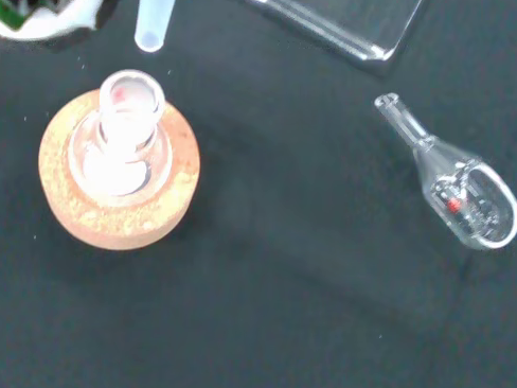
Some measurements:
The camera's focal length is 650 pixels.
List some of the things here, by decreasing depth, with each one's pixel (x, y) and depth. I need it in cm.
- cork ring stand: [143, 224], 31.3 cm
- clear glass flask: [120, 154], 29.8 cm

